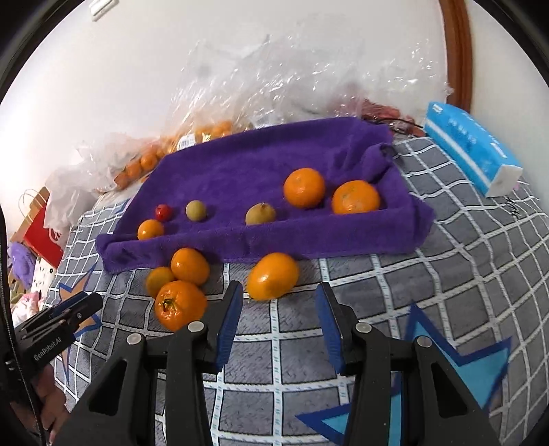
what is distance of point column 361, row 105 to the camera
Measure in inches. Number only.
10.7

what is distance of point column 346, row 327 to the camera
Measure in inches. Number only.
3.0

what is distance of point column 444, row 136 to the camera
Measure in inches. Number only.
8.2

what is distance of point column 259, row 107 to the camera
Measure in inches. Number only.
12.0

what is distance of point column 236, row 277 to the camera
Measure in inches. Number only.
7.0

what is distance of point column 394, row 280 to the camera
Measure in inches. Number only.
5.6

